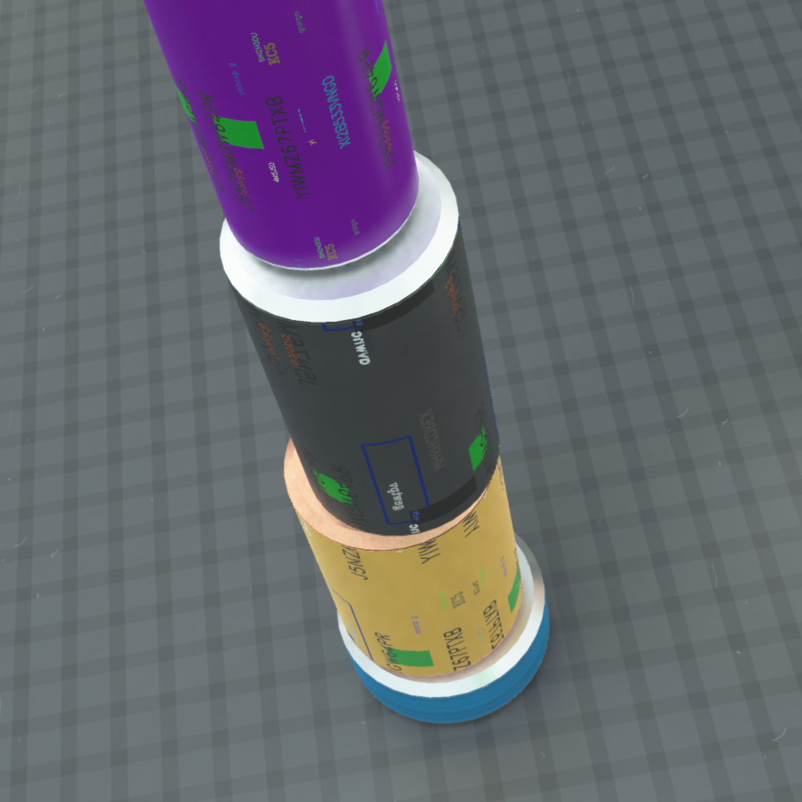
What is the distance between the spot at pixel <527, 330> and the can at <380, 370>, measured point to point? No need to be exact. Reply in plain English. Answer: Around 308 millimetres, point to point.
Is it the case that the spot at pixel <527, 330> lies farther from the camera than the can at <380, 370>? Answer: yes
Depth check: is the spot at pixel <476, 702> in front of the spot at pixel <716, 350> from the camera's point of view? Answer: yes
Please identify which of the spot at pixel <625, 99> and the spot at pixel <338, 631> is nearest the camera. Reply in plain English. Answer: Closer: the spot at pixel <338, 631>
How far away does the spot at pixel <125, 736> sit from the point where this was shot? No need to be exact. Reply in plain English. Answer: I'd say 602 millimetres.
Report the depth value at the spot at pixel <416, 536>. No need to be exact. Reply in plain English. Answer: The depth is 470 millimetres.
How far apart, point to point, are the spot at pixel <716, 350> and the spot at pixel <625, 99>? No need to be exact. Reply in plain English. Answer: Close to 173 millimetres.
